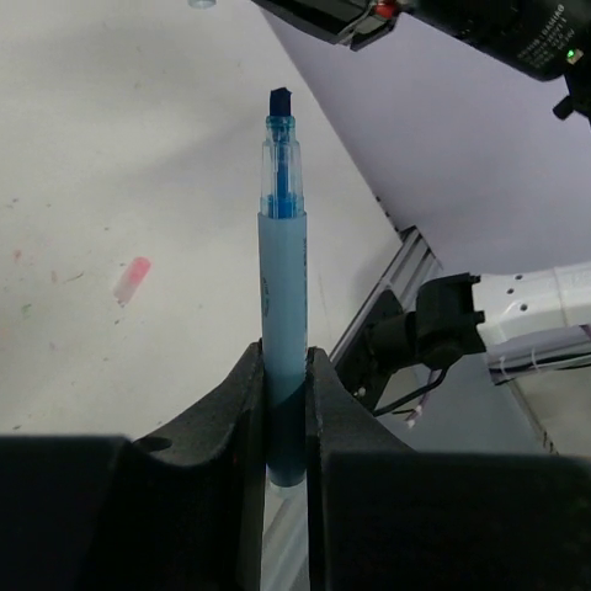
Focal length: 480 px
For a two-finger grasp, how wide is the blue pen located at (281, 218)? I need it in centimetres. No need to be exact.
Approximately 1 cm
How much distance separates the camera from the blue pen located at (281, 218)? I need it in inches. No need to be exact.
Approximately 4 in
